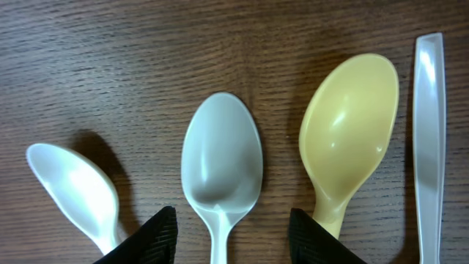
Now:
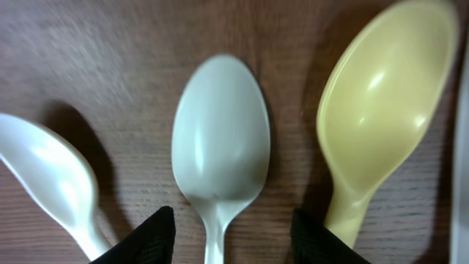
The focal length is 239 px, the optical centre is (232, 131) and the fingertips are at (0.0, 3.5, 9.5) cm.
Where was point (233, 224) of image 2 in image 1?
[234, 231]
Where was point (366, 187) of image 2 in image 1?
[341, 197]
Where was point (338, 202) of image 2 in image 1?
[321, 209]
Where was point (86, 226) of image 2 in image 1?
[109, 237]
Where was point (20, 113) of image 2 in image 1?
[54, 140]
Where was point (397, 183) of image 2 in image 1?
[370, 192]
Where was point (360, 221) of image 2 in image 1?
[339, 225]
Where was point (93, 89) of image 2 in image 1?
[115, 120]
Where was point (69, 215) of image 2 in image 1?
[94, 227]
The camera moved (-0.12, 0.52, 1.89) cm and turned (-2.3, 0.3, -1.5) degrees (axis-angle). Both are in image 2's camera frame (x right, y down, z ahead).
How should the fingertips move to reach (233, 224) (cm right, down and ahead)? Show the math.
In image 1: (234, 231)
Lens distortion: small
With the camera's turn undone = (234, 231) rotated by (2.3, -0.3, 1.5) degrees = (230, 220)
Disparity in y = 220 - 224 = -4 px, too small to triangulate
Depth ~ 10.5 cm
Right of the camera = (x - centre x) * depth / focal length = (233 - 232) * 10.5 / 239 = 0.0 cm
Down from the camera = (y - centre y) * depth / focal length = (224 - 131) * 10.5 / 239 = 4.1 cm
Offset = (right, down, depth) - fingertips = (0.0, 4.1, 10.5) - (0.0, 3.5, 9.5) = (0.0, 0.6, 1.0) cm
If I closed now, would that point be between the fingertips? maybe
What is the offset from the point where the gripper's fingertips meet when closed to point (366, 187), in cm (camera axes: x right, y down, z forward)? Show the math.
In image 1: (341, 197)
Lens distortion: small
With the camera's turn undone = (341, 197) rotated by (2.3, -0.3, 1.5) degrees = (337, 189)
Disparity in x = 337 - 366 = -29 px
Pixels from centre = 337 - 232 = 105 px
Depth = (focal length * move right - pixels from centre * move ahead) / disparity = (239 * (-0.12) - 105 * 1.89) / (-29) = (-28.68 - 198.45) / (-29) = -227.13 / (-29) = 7.8 cm
Right of the camera = (x - centre x) * depth / focal length = (366 - 232) * 7.8 / 239 = 4.4 cm
Down from the camera = (y - centre y) * depth / focal length = (187 - 131) * 7.8 / 239 = 1.8 cm
Offset = (right, down, depth) - fingertips = (4.4, 1.8, 7.8) - (0.0, 3.5, 9.5) = (4.4, -1.7, -1.7) cm
If I closed now, would that point be between the fingertips? no
